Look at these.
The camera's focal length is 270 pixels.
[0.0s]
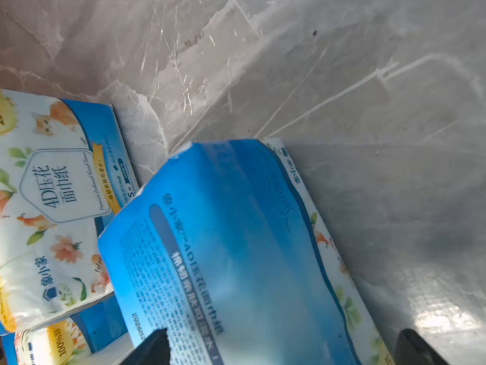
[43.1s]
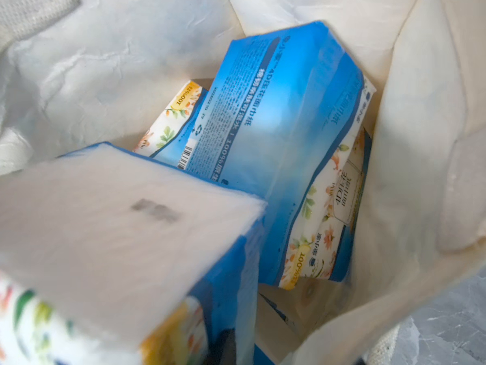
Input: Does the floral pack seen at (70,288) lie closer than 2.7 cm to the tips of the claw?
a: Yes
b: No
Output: b: No
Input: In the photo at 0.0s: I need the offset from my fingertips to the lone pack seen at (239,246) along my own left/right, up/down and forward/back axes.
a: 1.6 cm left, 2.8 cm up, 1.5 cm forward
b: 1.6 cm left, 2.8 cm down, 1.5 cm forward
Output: a: 1.6 cm left, 2.8 cm up, 1.5 cm forward
